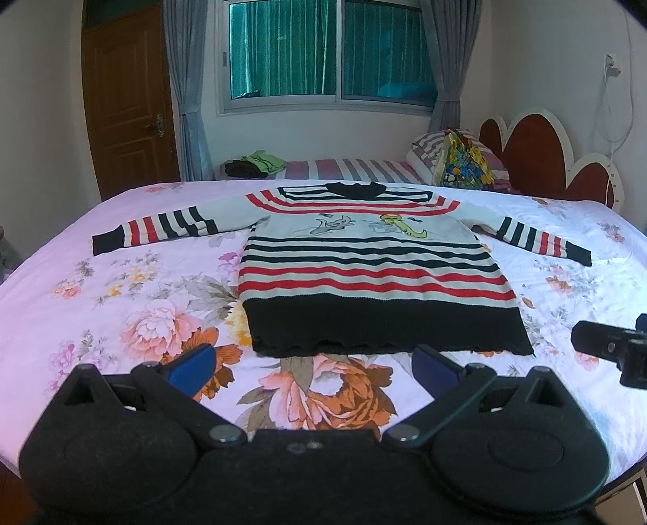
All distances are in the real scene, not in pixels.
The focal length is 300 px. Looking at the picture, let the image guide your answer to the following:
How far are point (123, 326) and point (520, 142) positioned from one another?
207.4 cm

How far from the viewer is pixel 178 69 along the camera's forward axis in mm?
1470

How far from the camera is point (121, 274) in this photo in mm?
418

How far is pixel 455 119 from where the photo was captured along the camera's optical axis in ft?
6.221

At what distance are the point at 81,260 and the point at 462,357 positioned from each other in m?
0.645

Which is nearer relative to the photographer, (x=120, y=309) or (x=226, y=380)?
(x=226, y=380)

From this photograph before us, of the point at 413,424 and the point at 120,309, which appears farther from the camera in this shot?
the point at 120,309

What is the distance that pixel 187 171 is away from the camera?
5.938ft

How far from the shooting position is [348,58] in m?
1.753

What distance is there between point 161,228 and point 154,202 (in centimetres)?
19.7

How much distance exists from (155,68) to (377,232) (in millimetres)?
2052

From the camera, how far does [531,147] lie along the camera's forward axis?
1394 millimetres

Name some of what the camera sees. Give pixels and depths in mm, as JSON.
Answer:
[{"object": "striped sweater", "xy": [375, 263], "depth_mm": 462}, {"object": "floral bedsheet", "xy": [133, 307], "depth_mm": 353}]

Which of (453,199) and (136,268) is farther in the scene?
(453,199)

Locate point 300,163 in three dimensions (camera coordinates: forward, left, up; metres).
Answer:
(1.923, 0.149, 0.657)

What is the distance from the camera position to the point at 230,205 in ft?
2.107

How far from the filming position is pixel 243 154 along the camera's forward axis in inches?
77.45

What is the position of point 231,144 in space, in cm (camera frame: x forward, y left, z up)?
(192.5, 63.7, 83.0)
